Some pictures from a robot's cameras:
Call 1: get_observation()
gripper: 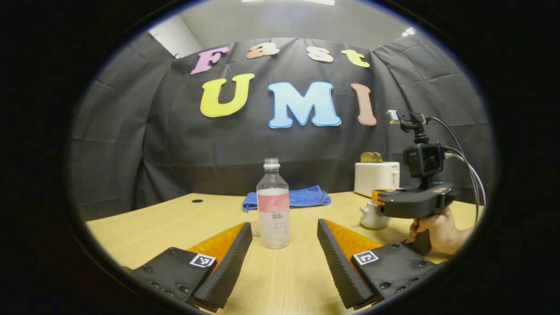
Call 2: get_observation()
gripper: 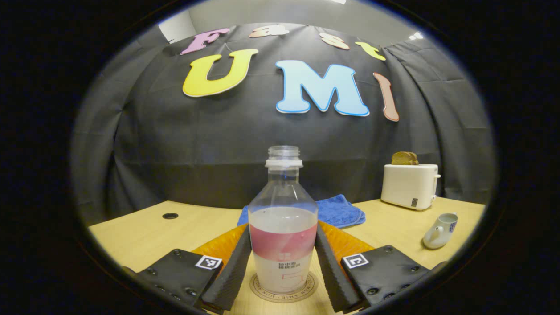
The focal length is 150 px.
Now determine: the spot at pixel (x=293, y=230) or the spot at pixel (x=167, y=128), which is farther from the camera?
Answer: the spot at pixel (x=167, y=128)
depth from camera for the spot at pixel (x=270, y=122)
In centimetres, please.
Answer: approx. 45.4 centimeters
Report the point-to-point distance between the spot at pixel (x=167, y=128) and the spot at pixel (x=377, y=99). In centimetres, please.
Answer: approx. 91.4 centimeters
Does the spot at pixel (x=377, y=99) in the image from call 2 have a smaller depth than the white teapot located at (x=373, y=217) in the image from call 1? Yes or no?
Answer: no
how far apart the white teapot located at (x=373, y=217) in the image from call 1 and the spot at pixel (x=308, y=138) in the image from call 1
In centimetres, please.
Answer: approx. 50.1 centimeters
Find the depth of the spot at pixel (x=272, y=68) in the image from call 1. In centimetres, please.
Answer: approx. 70.1 centimeters
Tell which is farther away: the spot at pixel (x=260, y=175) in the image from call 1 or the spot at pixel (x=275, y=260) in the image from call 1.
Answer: the spot at pixel (x=260, y=175) in the image from call 1
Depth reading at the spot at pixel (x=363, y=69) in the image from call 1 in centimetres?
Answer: approx. 71.1 centimeters
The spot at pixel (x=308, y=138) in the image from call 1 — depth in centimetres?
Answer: approx. 67.1 centimeters
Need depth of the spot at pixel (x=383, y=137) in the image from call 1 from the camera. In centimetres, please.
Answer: approx. 68.0 centimeters
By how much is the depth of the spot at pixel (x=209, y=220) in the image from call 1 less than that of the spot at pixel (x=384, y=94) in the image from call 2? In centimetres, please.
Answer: 13.7 centimeters
